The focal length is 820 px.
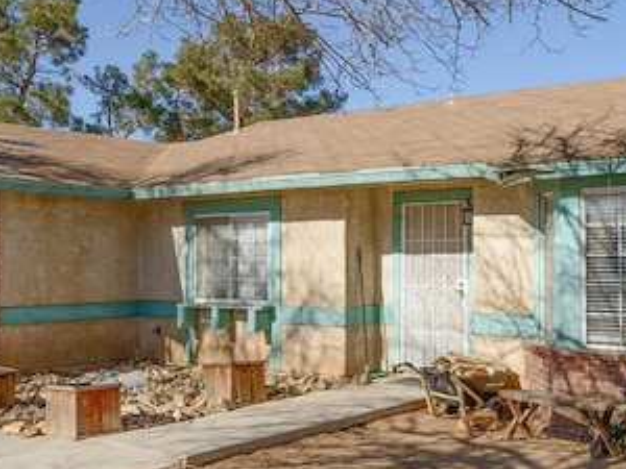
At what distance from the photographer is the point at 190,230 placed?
48.1ft

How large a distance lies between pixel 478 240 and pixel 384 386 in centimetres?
242

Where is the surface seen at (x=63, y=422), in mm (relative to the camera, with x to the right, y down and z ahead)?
(-2590, 1985, 9051)

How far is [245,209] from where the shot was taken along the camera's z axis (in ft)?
45.1

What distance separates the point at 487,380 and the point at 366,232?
3567 millimetres

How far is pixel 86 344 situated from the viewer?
47.5 ft

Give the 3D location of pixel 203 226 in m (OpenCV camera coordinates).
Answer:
(-1.84, -0.14, 14.56)

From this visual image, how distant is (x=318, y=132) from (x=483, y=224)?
209 inches

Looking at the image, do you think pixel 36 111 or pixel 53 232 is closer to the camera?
pixel 53 232

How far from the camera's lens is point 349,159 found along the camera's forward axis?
41.2 feet

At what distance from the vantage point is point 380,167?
37.9 ft

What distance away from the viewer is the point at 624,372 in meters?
8.58

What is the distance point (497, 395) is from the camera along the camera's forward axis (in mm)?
9203

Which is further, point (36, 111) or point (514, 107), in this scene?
point (36, 111)

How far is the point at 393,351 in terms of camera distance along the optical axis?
41.4ft

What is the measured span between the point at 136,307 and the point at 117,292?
495mm

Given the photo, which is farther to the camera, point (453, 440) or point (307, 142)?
point (307, 142)

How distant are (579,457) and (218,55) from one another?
5175 millimetres

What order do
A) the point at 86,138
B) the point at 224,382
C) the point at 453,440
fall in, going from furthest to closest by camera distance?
1. the point at 86,138
2. the point at 224,382
3. the point at 453,440

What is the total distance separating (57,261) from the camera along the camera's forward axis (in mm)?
14033

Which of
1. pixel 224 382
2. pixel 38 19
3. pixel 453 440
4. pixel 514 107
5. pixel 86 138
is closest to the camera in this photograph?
pixel 453 440

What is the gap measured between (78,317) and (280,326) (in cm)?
358

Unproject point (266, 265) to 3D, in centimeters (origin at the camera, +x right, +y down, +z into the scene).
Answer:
(-73, 51, 1353)
